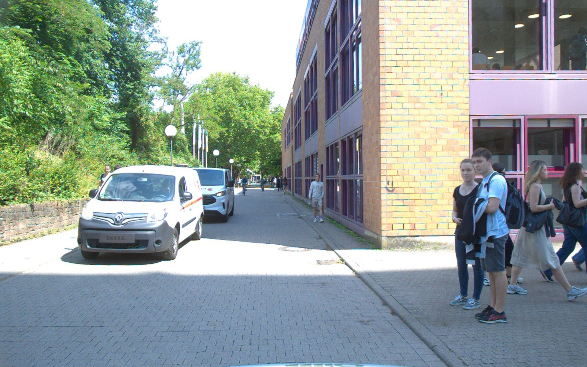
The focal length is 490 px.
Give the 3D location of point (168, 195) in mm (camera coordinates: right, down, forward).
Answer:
(-2887, 312, 11012)

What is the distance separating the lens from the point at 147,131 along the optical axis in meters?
40.7

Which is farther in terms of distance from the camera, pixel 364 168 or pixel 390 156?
pixel 364 168

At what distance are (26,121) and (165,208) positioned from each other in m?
8.36

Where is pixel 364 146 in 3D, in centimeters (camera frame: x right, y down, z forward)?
(169, -82, 1256)

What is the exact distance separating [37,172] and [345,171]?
9.40 meters

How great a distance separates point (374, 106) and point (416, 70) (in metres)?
1.21

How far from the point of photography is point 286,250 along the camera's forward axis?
11494mm

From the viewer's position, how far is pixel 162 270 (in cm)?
853

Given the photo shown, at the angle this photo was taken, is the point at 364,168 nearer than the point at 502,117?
No

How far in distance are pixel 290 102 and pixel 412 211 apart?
37810mm

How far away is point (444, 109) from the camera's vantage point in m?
10.8

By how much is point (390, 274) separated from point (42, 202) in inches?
385

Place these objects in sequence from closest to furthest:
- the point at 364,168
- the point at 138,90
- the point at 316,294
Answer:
the point at 316,294 → the point at 364,168 → the point at 138,90

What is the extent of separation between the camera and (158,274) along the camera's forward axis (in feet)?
27.1

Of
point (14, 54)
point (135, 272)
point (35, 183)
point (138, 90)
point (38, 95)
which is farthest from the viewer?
point (138, 90)

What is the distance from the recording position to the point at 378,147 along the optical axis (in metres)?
11.0

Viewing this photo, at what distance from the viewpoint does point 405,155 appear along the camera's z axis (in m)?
10.8

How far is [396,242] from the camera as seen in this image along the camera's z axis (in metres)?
10.8

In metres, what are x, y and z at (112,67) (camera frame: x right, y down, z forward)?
(-12.55, -7.26, 33.35)

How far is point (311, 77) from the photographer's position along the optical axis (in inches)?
1068

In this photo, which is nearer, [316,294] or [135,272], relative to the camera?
[316,294]

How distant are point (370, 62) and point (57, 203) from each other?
30.7 ft
